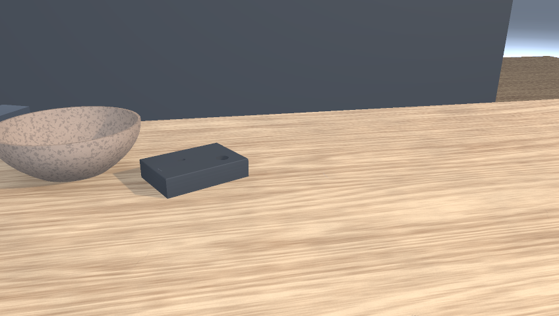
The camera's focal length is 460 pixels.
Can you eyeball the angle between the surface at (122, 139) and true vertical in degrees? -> 11
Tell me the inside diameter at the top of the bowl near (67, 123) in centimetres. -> 12.8
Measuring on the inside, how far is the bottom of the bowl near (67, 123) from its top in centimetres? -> 3.9
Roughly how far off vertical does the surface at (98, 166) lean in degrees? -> 44
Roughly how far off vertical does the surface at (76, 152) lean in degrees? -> 13
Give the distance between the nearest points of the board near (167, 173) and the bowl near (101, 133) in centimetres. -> 1.6
